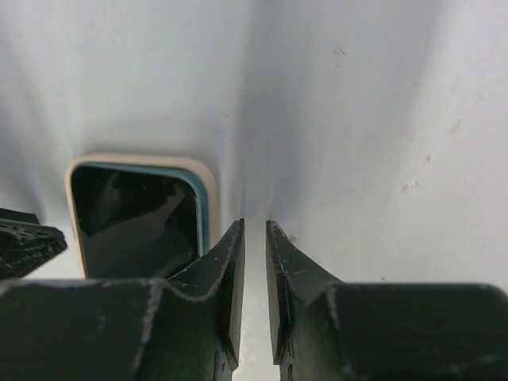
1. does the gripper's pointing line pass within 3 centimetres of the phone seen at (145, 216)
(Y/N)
N
